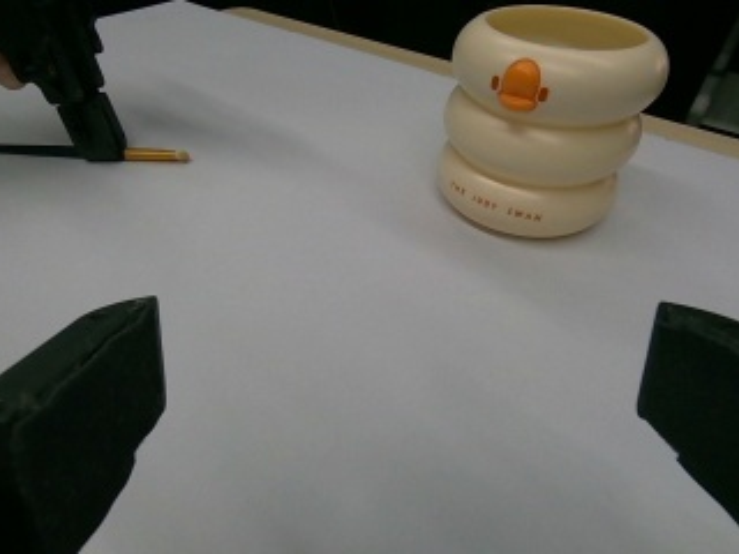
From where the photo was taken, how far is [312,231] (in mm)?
278

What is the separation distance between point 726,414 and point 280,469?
0.138 m

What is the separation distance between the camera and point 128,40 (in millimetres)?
519

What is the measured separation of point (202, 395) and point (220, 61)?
15.36 inches

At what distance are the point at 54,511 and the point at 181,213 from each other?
9.76 inches

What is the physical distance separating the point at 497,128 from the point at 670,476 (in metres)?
0.163

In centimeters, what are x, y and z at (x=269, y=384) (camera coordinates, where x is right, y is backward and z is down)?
(-4.1, -20.1, 4.3)

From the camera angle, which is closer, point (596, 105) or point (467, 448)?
point (467, 448)

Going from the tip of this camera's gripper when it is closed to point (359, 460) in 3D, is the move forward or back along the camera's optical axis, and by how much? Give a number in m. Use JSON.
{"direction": "forward", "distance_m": 0.065}

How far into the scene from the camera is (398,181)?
12.67 inches

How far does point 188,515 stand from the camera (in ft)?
0.528

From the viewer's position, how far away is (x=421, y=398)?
198 millimetres

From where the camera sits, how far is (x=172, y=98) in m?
0.411

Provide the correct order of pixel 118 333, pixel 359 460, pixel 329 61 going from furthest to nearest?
pixel 329 61 → pixel 359 460 → pixel 118 333

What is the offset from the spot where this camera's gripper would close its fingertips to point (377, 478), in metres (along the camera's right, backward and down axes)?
(-0.002, -0.060, 0.063)

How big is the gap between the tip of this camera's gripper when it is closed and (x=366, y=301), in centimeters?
12.7

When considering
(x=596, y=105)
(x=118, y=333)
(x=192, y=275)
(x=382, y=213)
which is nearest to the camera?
(x=118, y=333)

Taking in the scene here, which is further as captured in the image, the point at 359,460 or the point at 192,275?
the point at 192,275

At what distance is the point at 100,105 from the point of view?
0.309m

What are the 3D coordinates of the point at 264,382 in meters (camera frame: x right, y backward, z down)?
(-0.043, -0.202, 0.043)

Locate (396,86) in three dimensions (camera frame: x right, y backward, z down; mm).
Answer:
(23, -443, -168)

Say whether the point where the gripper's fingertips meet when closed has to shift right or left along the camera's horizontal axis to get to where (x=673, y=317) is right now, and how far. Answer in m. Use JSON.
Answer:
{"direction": "right", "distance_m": 0.044}

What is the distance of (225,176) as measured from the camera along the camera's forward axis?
0.320m

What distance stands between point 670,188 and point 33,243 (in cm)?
38.2

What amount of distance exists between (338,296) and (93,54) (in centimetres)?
23.1

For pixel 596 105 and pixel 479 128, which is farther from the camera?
pixel 479 128

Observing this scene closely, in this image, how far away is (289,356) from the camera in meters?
0.212
